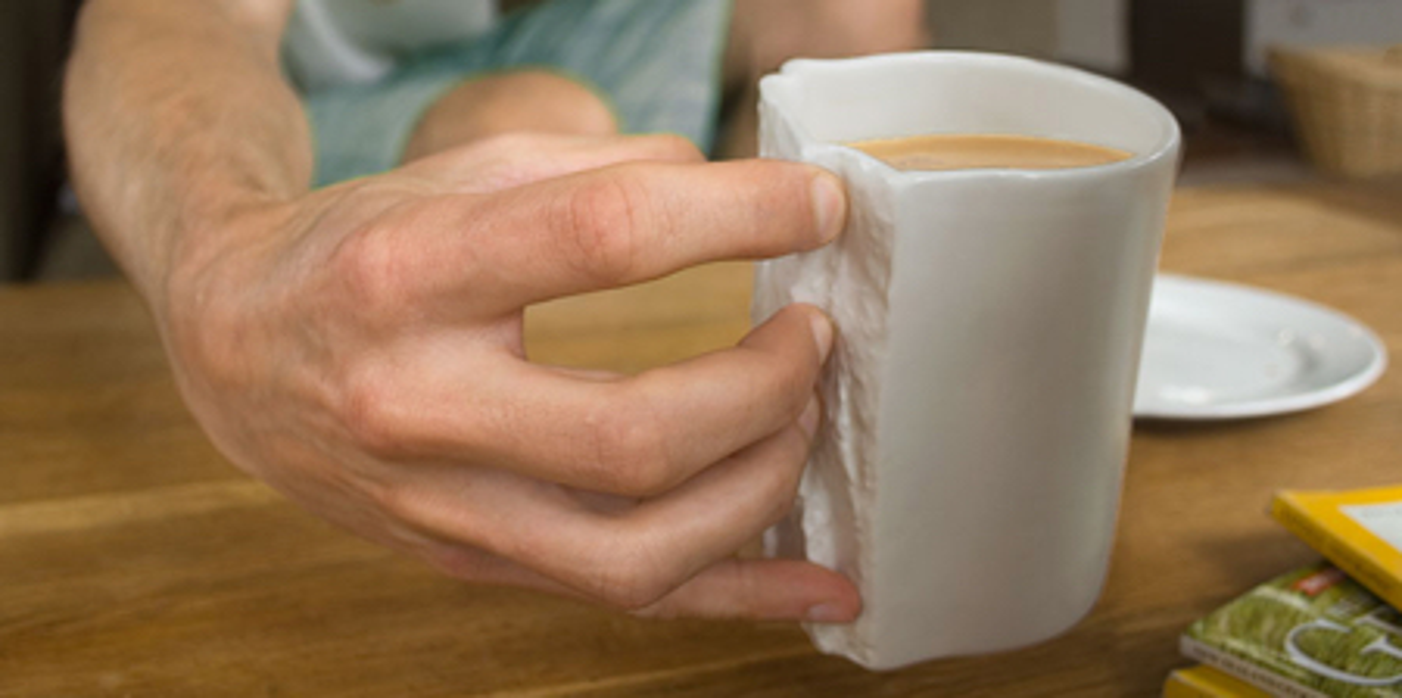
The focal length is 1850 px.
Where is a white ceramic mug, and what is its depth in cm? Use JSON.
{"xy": [967, 347], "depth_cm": 32.1}
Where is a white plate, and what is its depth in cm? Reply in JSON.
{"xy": [1247, 353], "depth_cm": 52.6}
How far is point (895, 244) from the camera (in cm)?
31.3
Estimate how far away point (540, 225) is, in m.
0.319
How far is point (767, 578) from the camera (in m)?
0.359
